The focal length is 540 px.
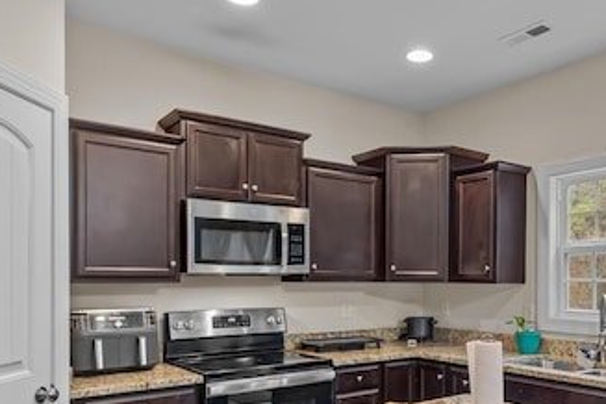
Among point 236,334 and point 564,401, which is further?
point 236,334

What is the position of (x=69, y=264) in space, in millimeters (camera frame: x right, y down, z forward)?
(-1066, 309, 2652)

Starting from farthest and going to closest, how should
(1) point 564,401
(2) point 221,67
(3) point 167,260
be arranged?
(2) point 221,67
(3) point 167,260
(1) point 564,401

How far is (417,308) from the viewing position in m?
4.58

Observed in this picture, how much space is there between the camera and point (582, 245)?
11.3 feet

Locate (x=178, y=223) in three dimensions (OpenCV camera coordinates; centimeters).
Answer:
(-70, 15, 328)

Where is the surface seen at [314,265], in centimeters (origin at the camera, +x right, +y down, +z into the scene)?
(9, 46, 376)

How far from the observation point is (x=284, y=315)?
384cm

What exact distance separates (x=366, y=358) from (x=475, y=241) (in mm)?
1170

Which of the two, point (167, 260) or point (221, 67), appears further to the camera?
point (221, 67)

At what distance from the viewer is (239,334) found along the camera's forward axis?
142 inches

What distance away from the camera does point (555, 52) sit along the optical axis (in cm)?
345

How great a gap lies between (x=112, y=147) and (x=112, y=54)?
0.77 m

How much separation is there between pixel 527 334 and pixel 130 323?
101 inches

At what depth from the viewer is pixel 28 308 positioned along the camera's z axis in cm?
223

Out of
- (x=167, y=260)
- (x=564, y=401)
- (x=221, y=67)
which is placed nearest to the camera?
(x=564, y=401)

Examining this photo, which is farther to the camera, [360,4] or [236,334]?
[236,334]

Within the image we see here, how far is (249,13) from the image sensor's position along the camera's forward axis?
324 cm

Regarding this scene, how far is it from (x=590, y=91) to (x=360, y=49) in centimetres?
154

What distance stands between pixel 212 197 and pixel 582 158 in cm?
242

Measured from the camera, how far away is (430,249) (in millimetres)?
3915

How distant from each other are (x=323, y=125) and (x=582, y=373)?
2635 millimetres

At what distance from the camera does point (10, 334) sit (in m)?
2.14
